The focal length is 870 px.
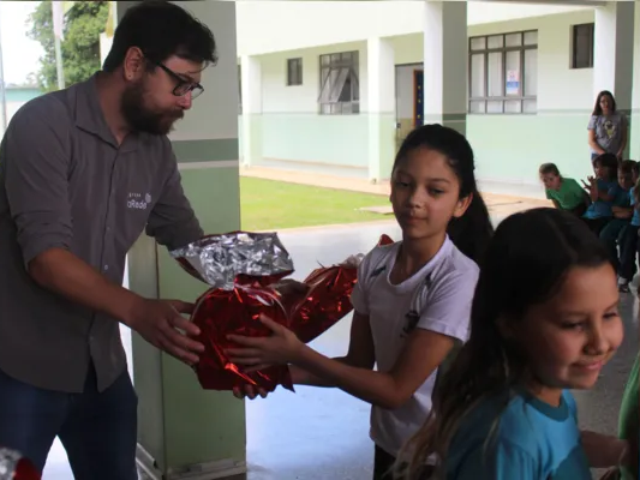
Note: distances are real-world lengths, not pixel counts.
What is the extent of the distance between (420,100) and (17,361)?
1359 cm

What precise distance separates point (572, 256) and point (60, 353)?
1060mm

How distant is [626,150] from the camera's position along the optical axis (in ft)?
23.4

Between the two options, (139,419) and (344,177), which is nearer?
(139,419)

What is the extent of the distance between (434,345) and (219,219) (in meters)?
1.59

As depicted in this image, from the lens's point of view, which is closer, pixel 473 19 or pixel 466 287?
pixel 466 287

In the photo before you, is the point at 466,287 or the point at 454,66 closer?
the point at 466,287

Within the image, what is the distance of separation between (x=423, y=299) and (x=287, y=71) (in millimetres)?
16643

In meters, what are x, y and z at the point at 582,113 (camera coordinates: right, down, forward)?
(3.08, -1.49, 10.37)

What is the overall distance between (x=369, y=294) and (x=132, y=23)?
0.68 meters

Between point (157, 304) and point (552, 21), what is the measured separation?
10.5m

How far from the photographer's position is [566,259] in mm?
1055

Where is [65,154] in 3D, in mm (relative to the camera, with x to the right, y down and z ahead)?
(-477, -161, 1612)

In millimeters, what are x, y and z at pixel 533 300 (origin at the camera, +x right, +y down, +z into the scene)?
(260, 74, 1074)

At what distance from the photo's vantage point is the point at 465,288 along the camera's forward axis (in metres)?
1.46

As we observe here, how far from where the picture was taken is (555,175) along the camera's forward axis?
5.65 metres

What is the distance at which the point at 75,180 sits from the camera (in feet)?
5.41

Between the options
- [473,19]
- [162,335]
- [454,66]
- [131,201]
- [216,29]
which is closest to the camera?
[162,335]

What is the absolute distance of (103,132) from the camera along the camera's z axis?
5.48ft

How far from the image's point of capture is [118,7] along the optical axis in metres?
2.45

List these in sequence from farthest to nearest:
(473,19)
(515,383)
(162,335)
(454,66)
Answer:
1. (473,19)
2. (454,66)
3. (162,335)
4. (515,383)

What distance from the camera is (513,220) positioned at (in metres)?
1.12

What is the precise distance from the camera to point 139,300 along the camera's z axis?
1.50 meters
